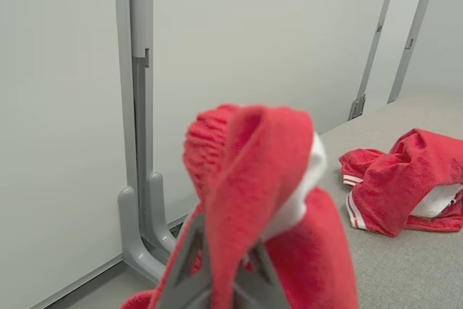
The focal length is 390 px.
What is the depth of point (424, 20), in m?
1.275
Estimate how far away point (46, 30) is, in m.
0.527
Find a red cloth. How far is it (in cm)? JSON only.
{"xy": [433, 169], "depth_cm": 44.2}
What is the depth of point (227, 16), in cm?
79.0
